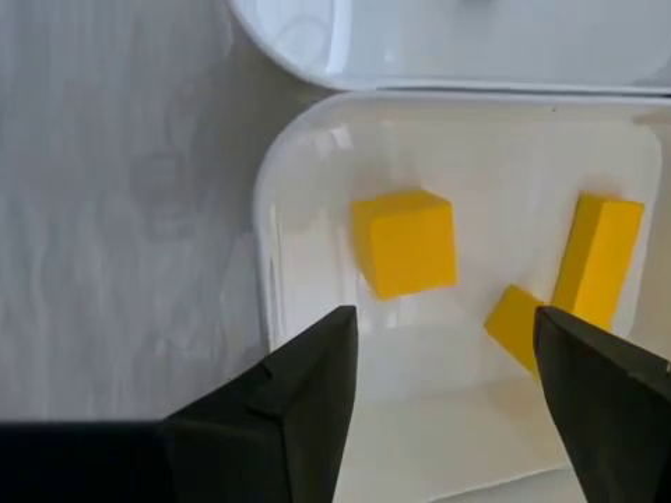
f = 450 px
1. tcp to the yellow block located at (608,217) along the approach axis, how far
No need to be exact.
4 in
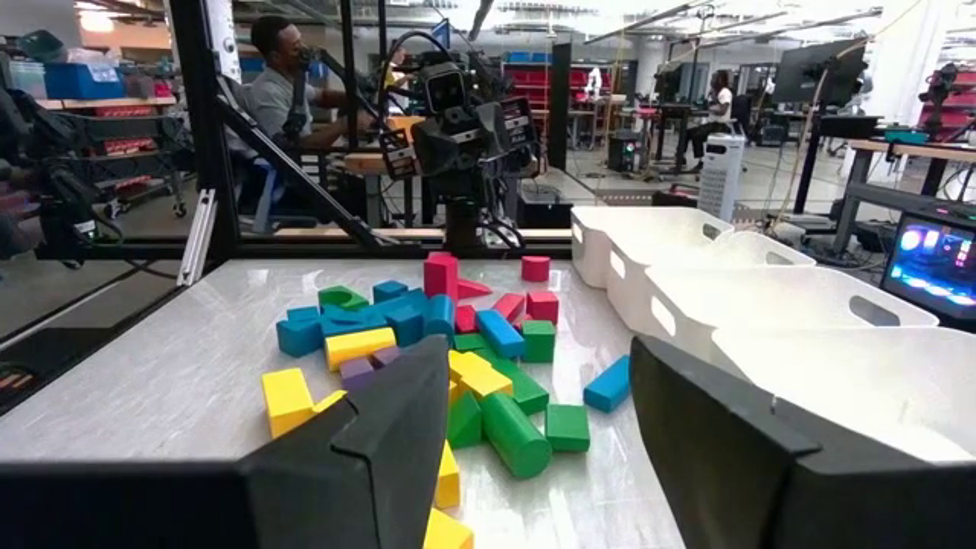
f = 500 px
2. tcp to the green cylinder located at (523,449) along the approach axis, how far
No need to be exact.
6 in
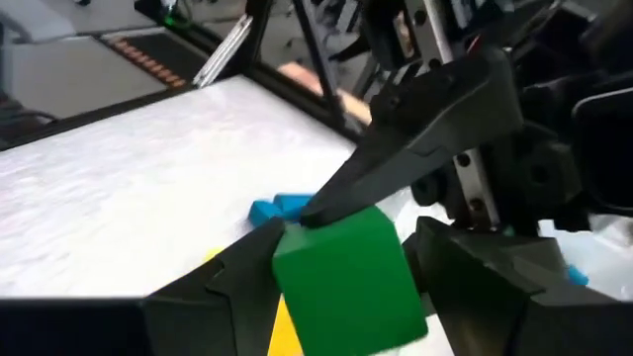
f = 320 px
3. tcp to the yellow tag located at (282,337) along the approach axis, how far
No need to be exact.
4 in
